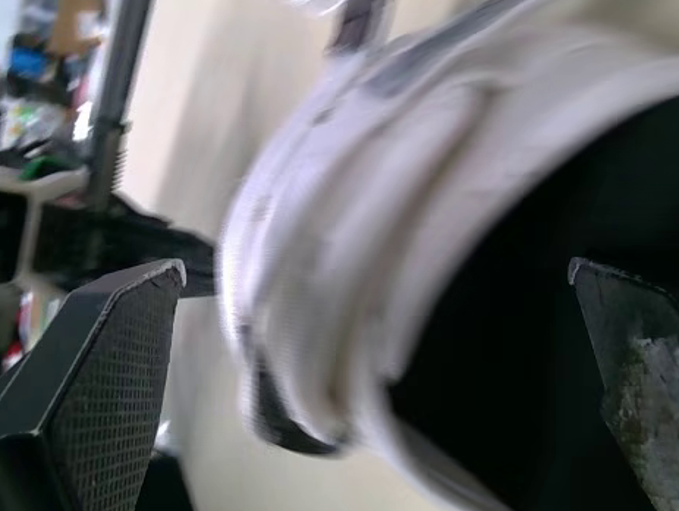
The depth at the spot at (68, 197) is 0.268 m.
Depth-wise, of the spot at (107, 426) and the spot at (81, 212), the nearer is the spot at (107, 426).
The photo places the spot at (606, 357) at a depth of 0.088 m.
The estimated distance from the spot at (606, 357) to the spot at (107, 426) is 0.072 m.
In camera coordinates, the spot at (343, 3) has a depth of 0.227 m.
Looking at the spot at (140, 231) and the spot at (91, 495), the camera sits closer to the spot at (91, 495).
